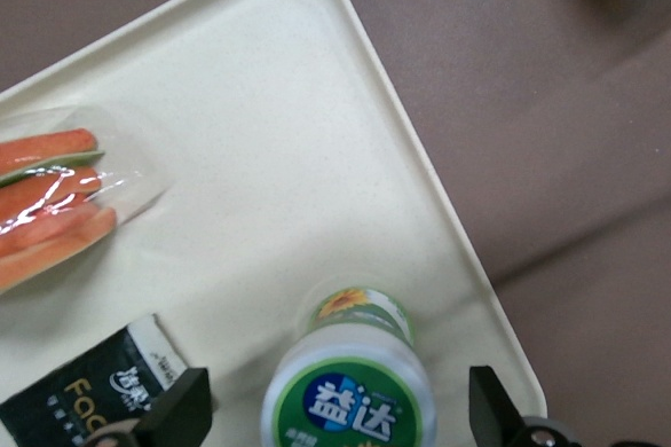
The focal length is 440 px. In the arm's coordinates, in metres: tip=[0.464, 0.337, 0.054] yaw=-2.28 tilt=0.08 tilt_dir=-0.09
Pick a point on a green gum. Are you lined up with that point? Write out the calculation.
Green gum: at (347, 414)
Where the gripper would land: (343, 371)
Gap right in the picture ≈ 0.004 m
Gap up in the picture ≈ -0.003 m
Picture right, in the arm's axes = (cos(yaw), sin(yaw)) = (cos(-2.28), sin(-2.28)) = (-0.651, -0.759)
Picture up, in the arm's axes = (-sin(yaw), cos(yaw)) = (0.759, -0.651)
Move = gap right · picture right + gap up · picture up = 0.004 · (-0.651, -0.759) + (-0.003) · (0.759, -0.651) = (-0.005, -0.001) m
Target = tip + move = (0.464, 0.337) + (-0.005, -0.001) = (0.459, 0.336) m
Distance to move = √((-0.005)² + (-0.001)²) = 0.005 m
Lined up (within 0.02 m)? 0.005 < 0.02, so yes
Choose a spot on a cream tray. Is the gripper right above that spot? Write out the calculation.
Cream tray: at (265, 150)
Where the gripper would land: (343, 371)
Gap right in the picture ≈ -0.043 m
Gap up in the picture ≈ 0.083 m
Picture right, in the arm's axes = (cos(yaw), sin(yaw)) = (cos(-2.28), sin(-2.28)) = (-0.651, -0.759)
Picture up, in the arm's axes = (-sin(yaw), cos(yaw)) = (0.759, -0.651)
Move = gap right · picture right + gap up · picture up = -0.043 · (-0.651, -0.759) + 0.083 · (0.759, -0.651) = (0.091, -0.021) m
Target = tip + move = (0.464, 0.337) + (0.091, -0.021) = (0.555, 0.316) m
Distance to move = √(0.091² + (-0.021)²) = 0.093 m
Lined up (within 0.02 m)? 0.093 ≥ 0.02, so no
